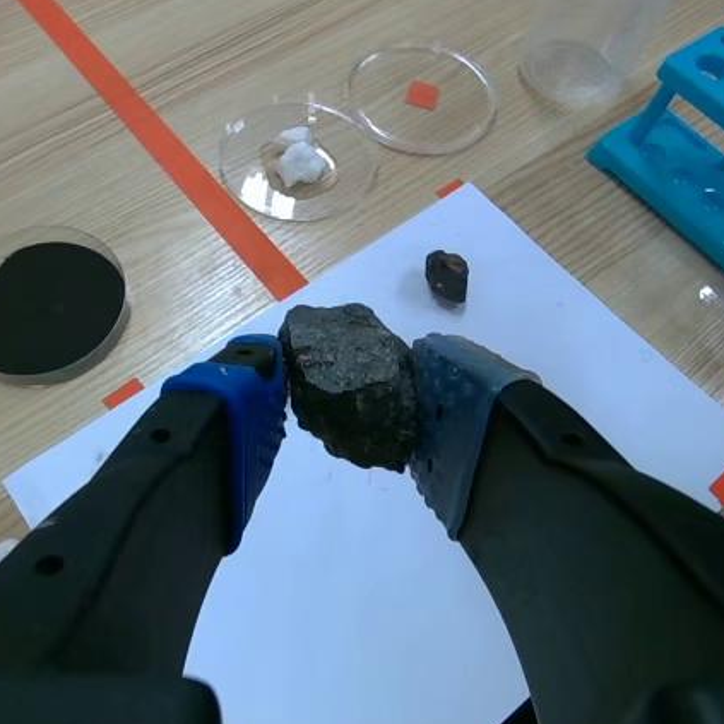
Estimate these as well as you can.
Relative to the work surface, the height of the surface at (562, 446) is 20 centimetres.
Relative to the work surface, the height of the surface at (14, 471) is 0 centimetres.
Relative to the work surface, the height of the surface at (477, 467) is 19 centimetres.
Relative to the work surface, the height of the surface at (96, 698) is 23 centimetres.
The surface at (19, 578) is 22 centimetres above the work surface.
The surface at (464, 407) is 19 centimetres above the work surface.
